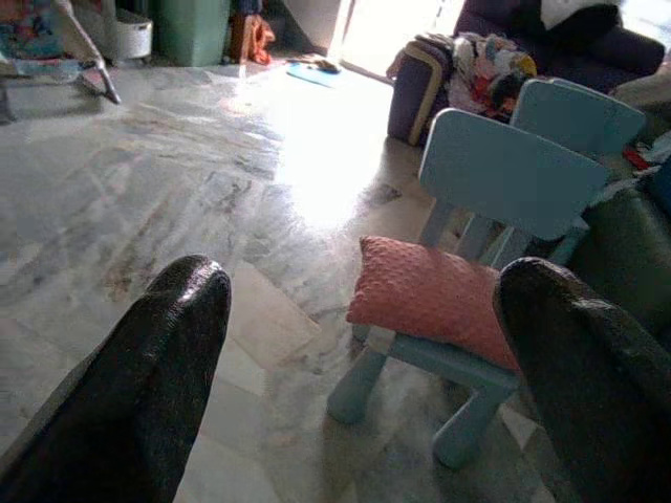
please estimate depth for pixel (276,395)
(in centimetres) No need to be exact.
103 centimetres

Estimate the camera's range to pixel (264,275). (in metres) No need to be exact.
1.34 metres

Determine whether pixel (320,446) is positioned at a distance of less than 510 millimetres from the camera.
nope

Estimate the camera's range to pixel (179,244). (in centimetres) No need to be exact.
135 centimetres

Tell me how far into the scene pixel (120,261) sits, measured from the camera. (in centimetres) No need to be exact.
123 centimetres

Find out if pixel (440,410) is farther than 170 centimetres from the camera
nope

